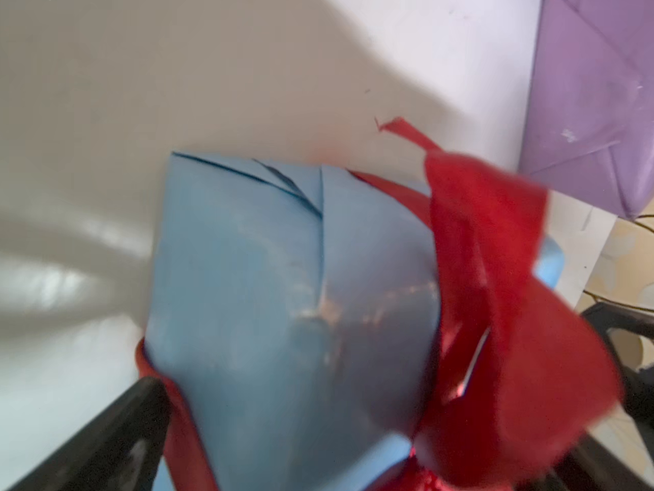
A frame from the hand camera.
**After a vertical flip (top swapped with bottom), which half of the image would the red bow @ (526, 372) be in, right or left?**
Right.

**Looking through the wrist camera, on which side of the gripper would you find the red bow: right or left?**
Right.

